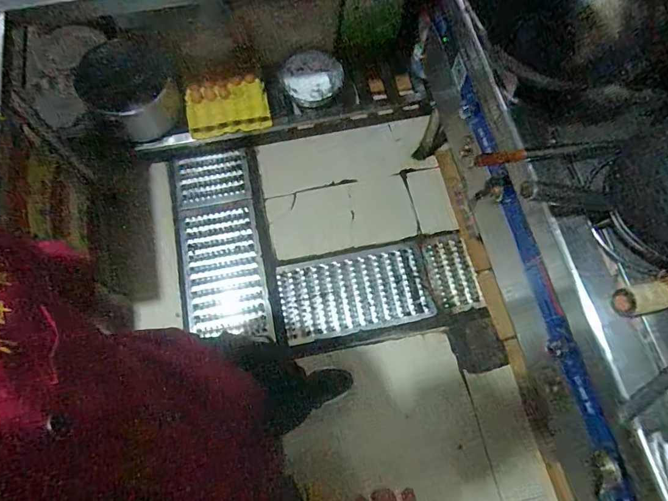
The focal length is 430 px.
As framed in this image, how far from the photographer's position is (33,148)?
1184 millimetres

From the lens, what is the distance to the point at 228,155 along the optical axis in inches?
65.96

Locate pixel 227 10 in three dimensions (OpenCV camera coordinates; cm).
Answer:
(-30.8, -69.4, 122.0)

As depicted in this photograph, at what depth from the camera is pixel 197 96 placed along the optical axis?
58.75 inches

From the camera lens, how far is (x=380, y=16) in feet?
4.658

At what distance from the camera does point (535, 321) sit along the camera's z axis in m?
1.433

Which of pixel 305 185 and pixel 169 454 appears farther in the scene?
pixel 305 185

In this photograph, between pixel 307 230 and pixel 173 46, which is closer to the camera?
pixel 173 46

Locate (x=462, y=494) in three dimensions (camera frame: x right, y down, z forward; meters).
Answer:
(0.429, 0.820, 1.448)

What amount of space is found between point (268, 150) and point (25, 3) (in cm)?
86.3

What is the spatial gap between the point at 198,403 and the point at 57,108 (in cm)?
98.6

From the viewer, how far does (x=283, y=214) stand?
1697 mm

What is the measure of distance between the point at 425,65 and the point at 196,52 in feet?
2.632

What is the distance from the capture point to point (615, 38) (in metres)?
0.887

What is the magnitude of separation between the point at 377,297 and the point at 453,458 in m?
0.619

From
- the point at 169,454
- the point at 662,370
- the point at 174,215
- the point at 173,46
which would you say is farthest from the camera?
the point at 174,215

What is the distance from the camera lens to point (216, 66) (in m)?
1.468

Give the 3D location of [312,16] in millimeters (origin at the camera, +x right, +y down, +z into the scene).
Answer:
(-69, -752, 1371)

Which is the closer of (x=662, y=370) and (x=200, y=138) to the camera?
(x=662, y=370)

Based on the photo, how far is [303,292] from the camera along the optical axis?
1.525 metres

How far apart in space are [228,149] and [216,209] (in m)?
0.251

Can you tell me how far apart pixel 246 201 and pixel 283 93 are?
422 millimetres

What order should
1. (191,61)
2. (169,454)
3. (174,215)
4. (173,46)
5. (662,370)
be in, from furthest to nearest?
(174,215) > (191,61) > (173,46) > (169,454) > (662,370)
